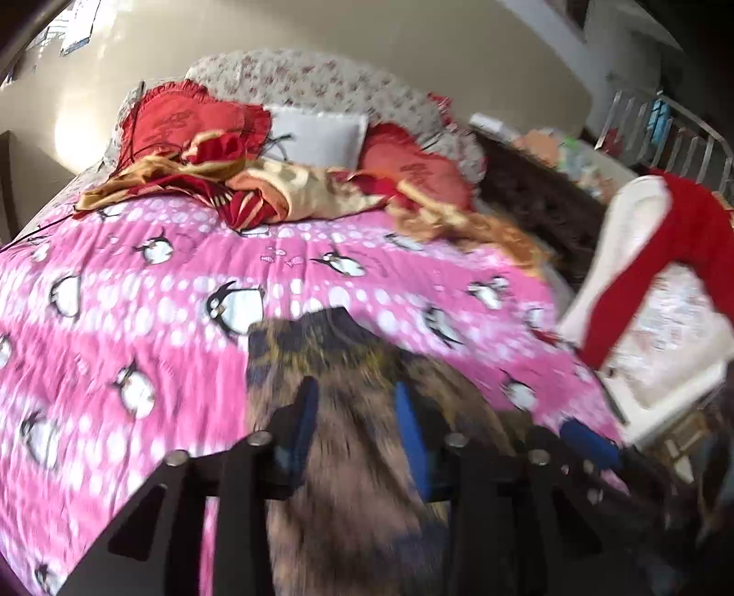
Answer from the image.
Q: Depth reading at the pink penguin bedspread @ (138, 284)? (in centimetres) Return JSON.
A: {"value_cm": 19.0}
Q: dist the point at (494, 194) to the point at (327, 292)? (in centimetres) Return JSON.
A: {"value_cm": 118.6}
